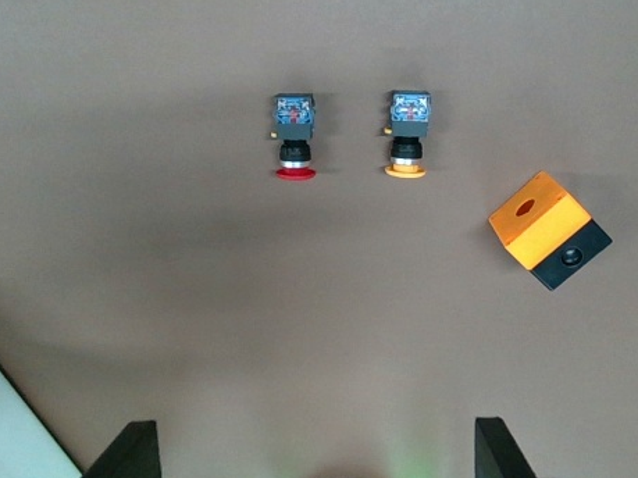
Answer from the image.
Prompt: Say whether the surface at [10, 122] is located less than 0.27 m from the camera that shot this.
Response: no

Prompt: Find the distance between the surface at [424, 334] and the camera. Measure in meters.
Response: 0.592 m

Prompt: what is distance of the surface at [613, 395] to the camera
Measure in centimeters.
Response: 60.7 cm

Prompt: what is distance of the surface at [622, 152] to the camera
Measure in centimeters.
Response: 49.7 cm

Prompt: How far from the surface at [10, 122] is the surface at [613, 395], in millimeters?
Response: 710 mm

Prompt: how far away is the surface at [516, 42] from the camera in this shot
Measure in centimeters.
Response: 46.7 cm

